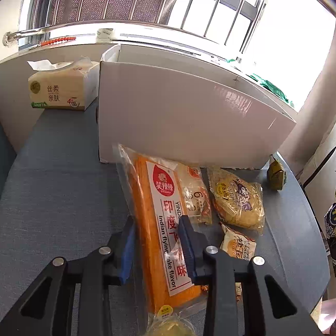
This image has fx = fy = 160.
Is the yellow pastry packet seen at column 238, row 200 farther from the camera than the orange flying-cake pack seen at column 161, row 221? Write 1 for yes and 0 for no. 1
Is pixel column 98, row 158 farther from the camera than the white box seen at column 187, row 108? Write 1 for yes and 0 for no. 1
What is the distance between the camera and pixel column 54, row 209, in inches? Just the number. 5.0
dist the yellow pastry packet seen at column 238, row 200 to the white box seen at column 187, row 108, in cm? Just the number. 12.4
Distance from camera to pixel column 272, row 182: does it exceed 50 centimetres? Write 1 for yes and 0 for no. 0
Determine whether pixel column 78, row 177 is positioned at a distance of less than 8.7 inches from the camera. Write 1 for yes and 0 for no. 1
